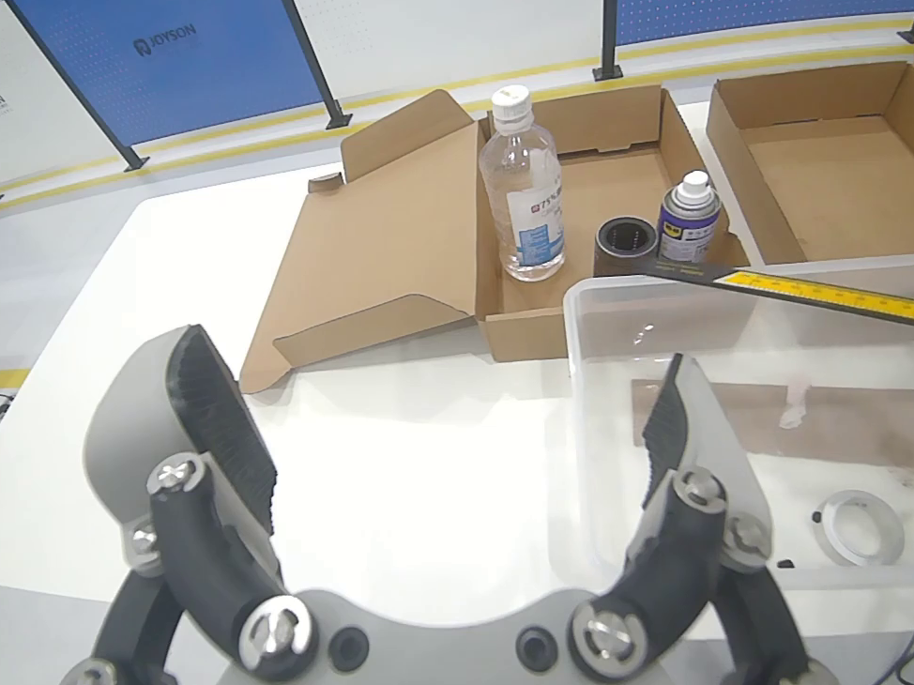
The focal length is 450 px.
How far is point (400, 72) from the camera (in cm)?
241.3
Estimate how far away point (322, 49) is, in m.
2.340
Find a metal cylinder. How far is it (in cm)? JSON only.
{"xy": [624, 249], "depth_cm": 39.1}
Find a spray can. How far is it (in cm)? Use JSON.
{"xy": [691, 207], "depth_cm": 34.2}
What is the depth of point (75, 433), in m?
0.489
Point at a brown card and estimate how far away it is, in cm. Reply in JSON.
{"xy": [887, 427], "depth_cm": 30.8}
